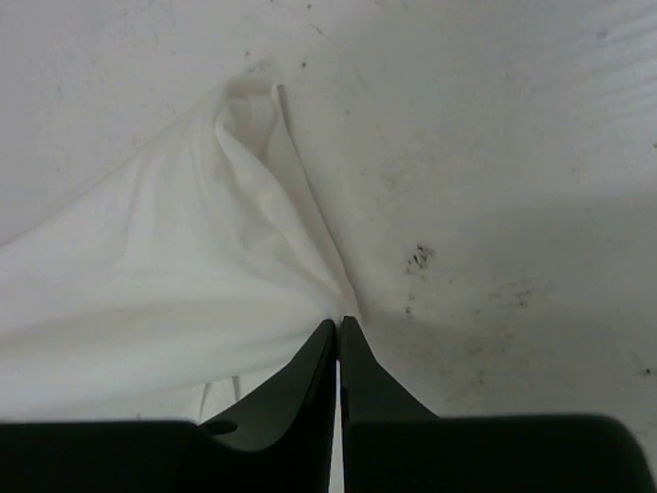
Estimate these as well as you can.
How far does the camera sit from the spot at pixel (453, 153)?
(A) 14.4cm (B) 46.8cm (C) 31.6cm (D) 21.3cm
-> A
Can you tell me which is farther away, the spot at pixel (539, 21) or the spot at pixel (164, 372)?
(A) the spot at pixel (164, 372) (B) the spot at pixel (539, 21)
-> A
What's the as-the-crow-flies distance from the spot at pixel (193, 389) to the spot at pixel (575, 334)?
(A) 9.2cm (B) 5.2cm (C) 16.6cm (D) 2.9cm
-> C
Do you think the spot at pixel (485, 447) or the spot at pixel (575, 334) is closer to the camera?
(A) the spot at pixel (575, 334) (B) the spot at pixel (485, 447)
-> B
Tell me how far into the scene the spot at pixel (193, 389) sits, measured from the camera.
(A) 15.6cm (B) 10.7cm (C) 22.9cm (D) 7.3cm
-> C
Depth estimate for the spot at pixel (570, 216), please.
(A) 23.3cm (B) 12.7cm (C) 6.9cm (D) 42.8cm
-> B
